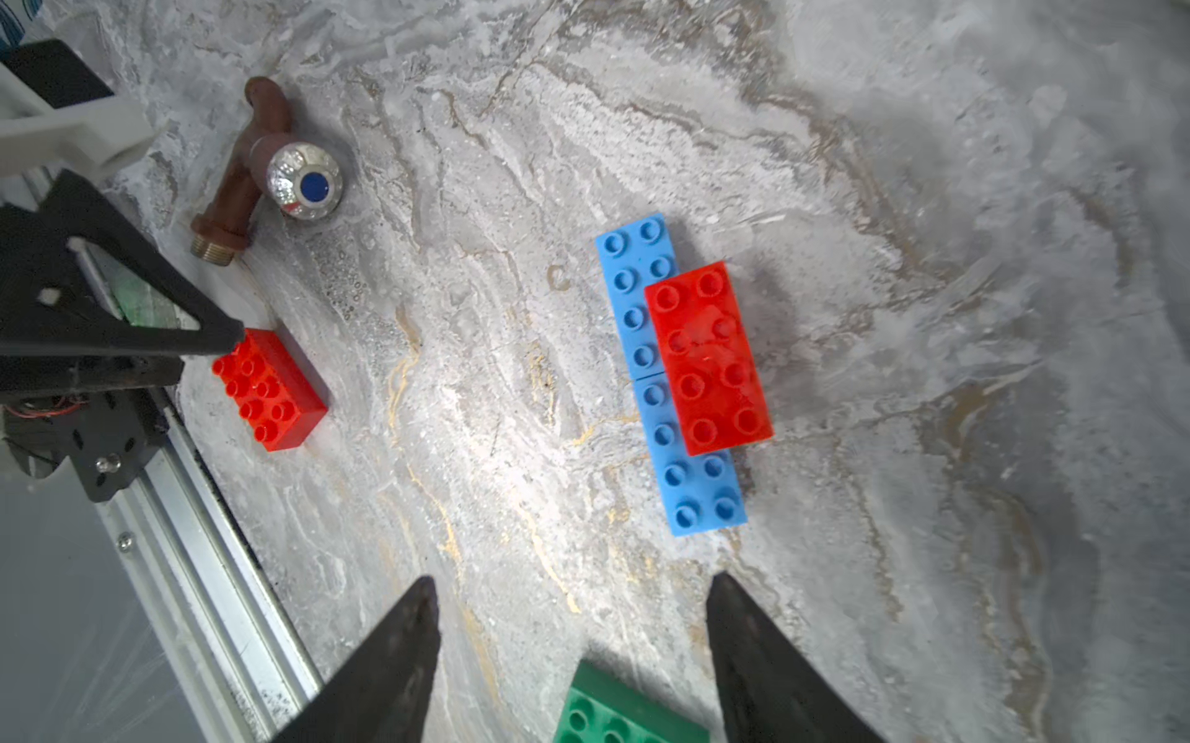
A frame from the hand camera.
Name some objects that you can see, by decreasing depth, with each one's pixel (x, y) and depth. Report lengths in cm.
1. brown pipe fitting: [220, 231]; 25.2 cm
2. red toy brick: [281, 408]; 22.8 cm
3. blue toy brick: [636, 256]; 18.3 cm
4. blue toy brick: [701, 493]; 17.4 cm
5. red toy brick: [719, 403]; 15.7 cm

